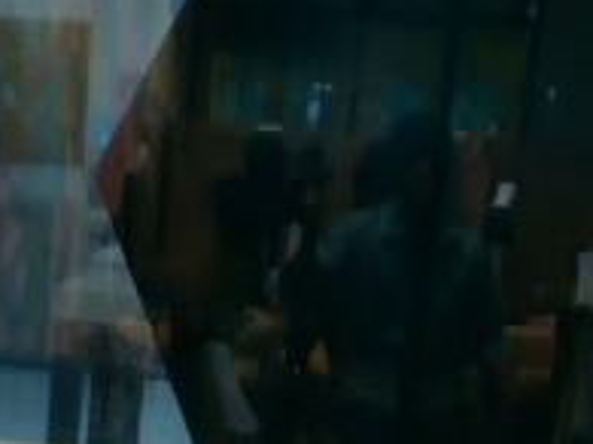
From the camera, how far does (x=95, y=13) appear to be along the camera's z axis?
68.9 cm

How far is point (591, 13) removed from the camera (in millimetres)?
692

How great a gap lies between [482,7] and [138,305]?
0.984 ft

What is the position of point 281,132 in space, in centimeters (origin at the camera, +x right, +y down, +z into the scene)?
(-1.3, -6.0, 69.5)

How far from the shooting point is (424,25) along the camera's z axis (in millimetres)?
691

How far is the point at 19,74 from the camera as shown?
0.692 meters

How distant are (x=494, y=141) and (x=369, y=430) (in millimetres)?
213

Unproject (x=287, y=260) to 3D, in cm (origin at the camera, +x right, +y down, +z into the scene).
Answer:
(-0.8, 2.7, 70.2)

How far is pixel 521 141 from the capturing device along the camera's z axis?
2.291ft

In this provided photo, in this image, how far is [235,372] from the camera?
27.87 inches

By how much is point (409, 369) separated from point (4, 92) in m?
0.345

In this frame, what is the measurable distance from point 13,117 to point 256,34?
0.178 m

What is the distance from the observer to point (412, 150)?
2.287ft

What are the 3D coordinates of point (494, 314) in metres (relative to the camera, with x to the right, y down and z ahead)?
(0.130, 0.065, 0.707)

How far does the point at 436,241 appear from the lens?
0.702 meters

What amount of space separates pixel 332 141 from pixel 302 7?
90 mm

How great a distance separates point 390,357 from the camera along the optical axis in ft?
2.324

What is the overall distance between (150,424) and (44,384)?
85 millimetres
